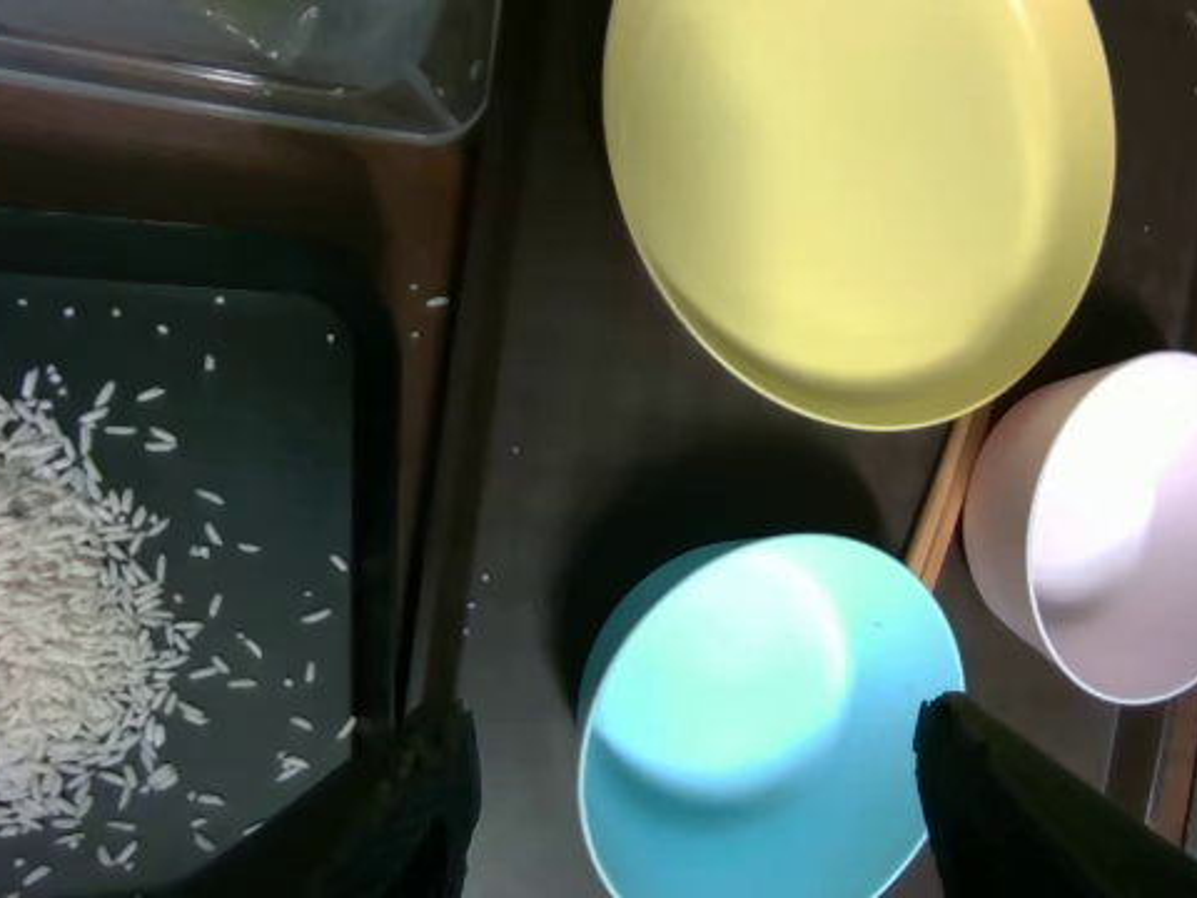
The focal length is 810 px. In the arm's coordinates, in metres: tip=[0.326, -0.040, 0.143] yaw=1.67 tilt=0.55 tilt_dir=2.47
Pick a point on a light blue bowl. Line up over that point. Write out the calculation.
Light blue bowl: pixel (771, 659)
Where the gripper would land: (485, 533)
Gap right in the picture ≈ 0.092 m
Gap up in the picture ≈ -0.048 m
Picture right, in the arm's axes = (cos(yaw), sin(yaw)) = (cos(1.67), sin(1.67)) = (-0.099, 0.995)
Picture up, in the arm's axes = (-sin(yaw), cos(yaw)) = (-0.995, -0.099)
Move = gap right × picture right + gap up × picture up = 0.092 × (-0.099, 0.995) + (-0.048) × (-0.995, -0.099) = (0.039, 0.096) m
Target = tip + move = (0.326, -0.040) + (0.039, 0.096) = (0.365, 0.056) m
Distance to move = √(0.039² + 0.096²) = 0.104 m
Lined up before moving (within 0.02 m)? 0.104 ≥ 0.02, so no
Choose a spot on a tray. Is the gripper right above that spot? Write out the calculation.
Tray: pixel (617, 460)
Where the gripper would land: (485, 533)
Gap right in the picture ≈ 0.038 m
Gap up in the picture ≈ 0.020 m
Picture right, in the arm's axes = (cos(yaw), sin(yaw)) = (cos(1.67), sin(1.67)) = (-0.099, 0.995)
Picture up, in the arm's axes = (-sin(yaw), cos(yaw)) = (-0.995, -0.099)
Move = gap right × picture right + gap up × picture up = 0.038 × (-0.099, 0.995) + 0.020 × (-0.995, -0.099) = (-0.024, 0.036) m
Target = tip + move = (0.326, -0.040) + (-0.024, 0.036) = (0.302, -0.004) m
Distance to move = √((-0.024)² + 0.036²) = 0.043 m
Lined up (within 0.02 m)? 0.043 ≥ 0.02, so no
